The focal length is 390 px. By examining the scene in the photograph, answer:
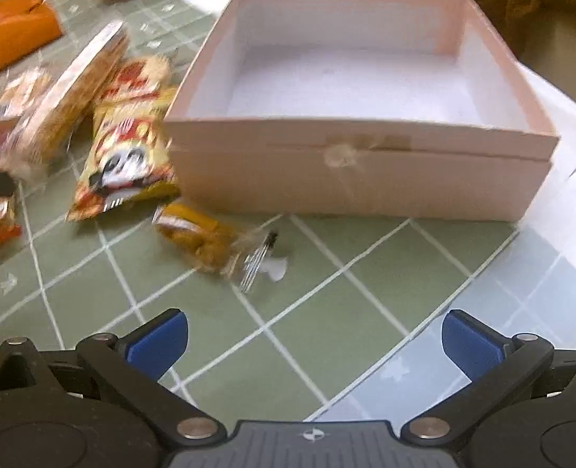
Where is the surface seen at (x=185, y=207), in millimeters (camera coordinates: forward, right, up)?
(208, -55, 14)

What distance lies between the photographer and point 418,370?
0.167m

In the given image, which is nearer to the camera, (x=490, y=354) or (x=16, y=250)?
(x=490, y=354)

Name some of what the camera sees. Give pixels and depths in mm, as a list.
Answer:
- yellow panda packet (124,163): 225 mm
- pink box (362,174): 191 mm

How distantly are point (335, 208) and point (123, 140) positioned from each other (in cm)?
14.0

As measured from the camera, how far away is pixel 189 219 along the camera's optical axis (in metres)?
0.202

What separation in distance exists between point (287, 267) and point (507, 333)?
0.119 m

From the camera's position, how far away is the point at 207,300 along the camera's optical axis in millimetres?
195

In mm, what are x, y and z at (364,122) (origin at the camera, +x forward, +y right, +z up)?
(167, 33, 49)

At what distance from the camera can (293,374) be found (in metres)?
0.171

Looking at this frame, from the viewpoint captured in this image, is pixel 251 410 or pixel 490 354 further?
pixel 251 410

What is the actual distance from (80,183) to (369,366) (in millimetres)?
203

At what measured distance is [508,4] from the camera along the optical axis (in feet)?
1.594

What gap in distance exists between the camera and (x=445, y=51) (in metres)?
0.308

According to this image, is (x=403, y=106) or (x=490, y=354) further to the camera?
(x=403, y=106)

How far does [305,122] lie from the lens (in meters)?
0.171

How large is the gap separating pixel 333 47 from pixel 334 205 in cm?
18.3

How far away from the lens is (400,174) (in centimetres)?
18.8
